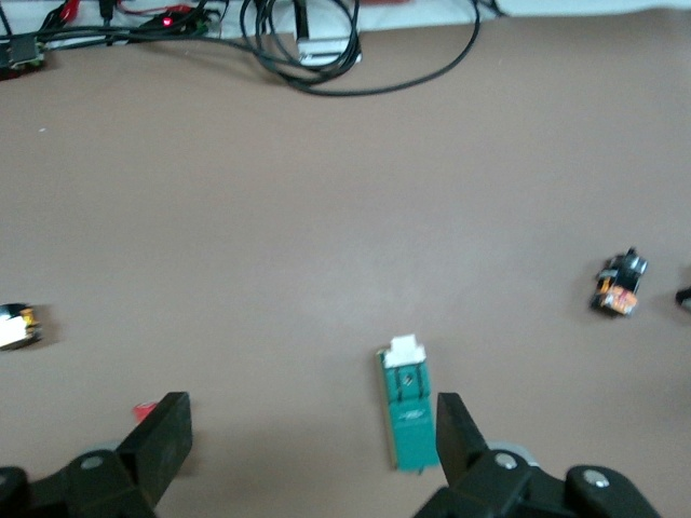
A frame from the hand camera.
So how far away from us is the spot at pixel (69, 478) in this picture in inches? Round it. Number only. 4
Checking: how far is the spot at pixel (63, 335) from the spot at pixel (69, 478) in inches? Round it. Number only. 16
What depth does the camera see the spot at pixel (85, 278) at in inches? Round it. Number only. 18
